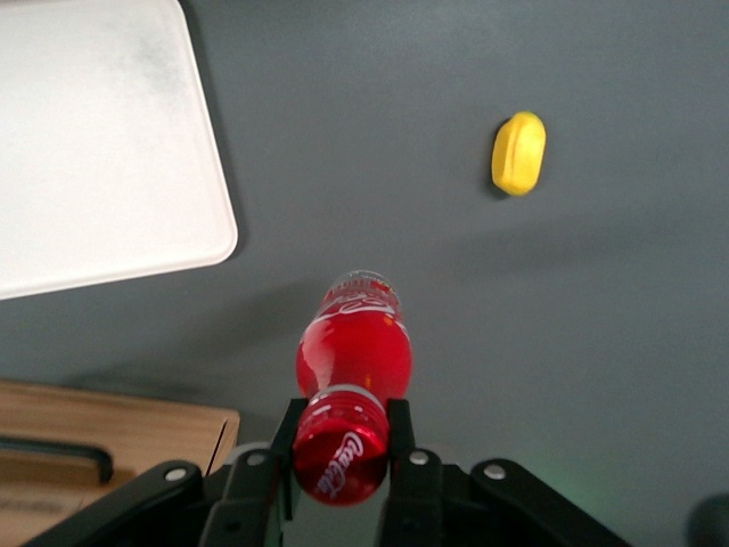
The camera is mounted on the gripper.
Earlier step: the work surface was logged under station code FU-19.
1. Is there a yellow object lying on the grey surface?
Yes, there is.
2. Measured from the camera, is the surface at column 313, row 95 farther than the bottle at column 351, row 353? Answer yes or no.
yes
3. Pick the nearer of the surface at column 459, row 524 and the surface at column 599, row 97.
the surface at column 459, row 524
4. Depth-wise, the surface at column 534, row 154 or the surface at column 703, row 439: which comes first?
the surface at column 534, row 154
5. Quick one: depth of the surface at column 627, row 308? No need to be exact.
55 centimetres
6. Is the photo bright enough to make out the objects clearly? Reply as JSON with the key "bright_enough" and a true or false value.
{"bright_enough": true}
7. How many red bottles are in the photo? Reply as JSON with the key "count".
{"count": 1}
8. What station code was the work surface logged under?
The work surface was logged under station code FU-19.
